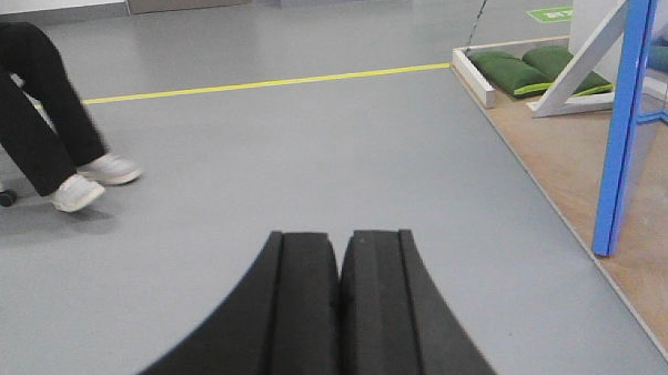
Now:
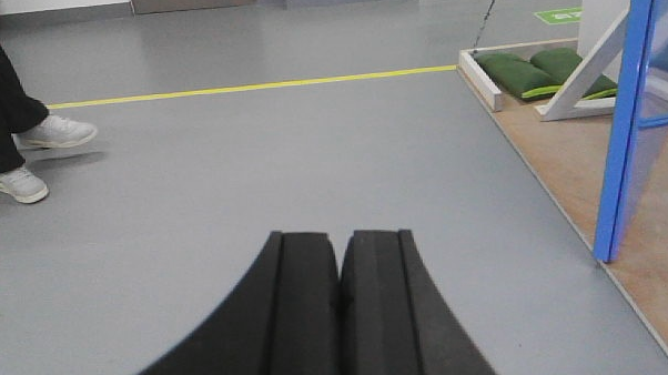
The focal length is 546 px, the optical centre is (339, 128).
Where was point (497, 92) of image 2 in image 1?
[489, 89]
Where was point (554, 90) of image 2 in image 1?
[545, 87]
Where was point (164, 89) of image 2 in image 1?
[161, 88]
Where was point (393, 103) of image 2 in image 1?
[387, 101]
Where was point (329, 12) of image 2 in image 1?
[323, 12]
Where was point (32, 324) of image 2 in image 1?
[33, 318]
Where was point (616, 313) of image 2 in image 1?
[605, 303]
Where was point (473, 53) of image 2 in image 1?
[466, 51]
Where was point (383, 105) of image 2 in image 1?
[378, 103]
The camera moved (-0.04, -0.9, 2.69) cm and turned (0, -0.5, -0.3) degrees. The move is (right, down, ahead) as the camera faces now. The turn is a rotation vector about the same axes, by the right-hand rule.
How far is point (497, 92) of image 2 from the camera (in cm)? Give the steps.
Match in image 1: (489, 89)
Lens distortion: small
With the camera's turn undone = (489, 89) rotated by (0, 0.5, 0.3) degrees = (494, 90)
Disparity in x = 494 - 497 = -3 px, too small to triangulate
Depth ~ 204.0 cm
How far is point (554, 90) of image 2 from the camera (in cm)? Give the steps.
Match in image 1: (545, 87)
Lens distortion: small
With the camera's turn undone = (545, 87) rotated by (0, 0.5, 0.3) degrees = (551, 88)
Disparity in x = 551 - 554 = -3 px, too small to triangulate
Depth ~ 211.8 cm
